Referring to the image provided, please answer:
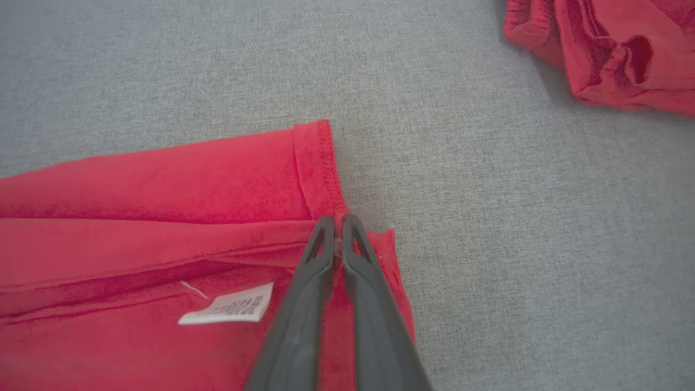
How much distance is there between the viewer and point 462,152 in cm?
15.0

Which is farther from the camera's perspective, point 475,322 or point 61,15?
point 61,15

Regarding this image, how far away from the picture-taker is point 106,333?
12.1 cm

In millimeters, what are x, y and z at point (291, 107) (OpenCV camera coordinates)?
(-33, -64, 158)

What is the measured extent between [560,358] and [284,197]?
0.519 ft

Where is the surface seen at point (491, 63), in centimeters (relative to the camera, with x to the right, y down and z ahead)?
(9.1, -9.6, 16.6)

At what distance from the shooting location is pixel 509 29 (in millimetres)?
164

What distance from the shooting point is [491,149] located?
0.496 feet

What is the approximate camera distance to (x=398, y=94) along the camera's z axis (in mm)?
159

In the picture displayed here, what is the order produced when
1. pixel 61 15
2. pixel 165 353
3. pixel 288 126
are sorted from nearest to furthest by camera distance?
pixel 165 353 < pixel 288 126 < pixel 61 15

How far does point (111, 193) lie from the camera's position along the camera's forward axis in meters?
0.13

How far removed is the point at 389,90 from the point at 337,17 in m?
0.07

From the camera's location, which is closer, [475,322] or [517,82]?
[475,322]

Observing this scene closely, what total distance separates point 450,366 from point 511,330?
36mm

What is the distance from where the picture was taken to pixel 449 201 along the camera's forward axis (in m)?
0.14

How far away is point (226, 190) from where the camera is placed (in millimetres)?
133

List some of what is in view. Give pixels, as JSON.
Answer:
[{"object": "white care label", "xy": [227, 309]}, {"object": "red hem", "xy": [336, 220]}]

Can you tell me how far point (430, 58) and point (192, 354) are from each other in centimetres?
20.7
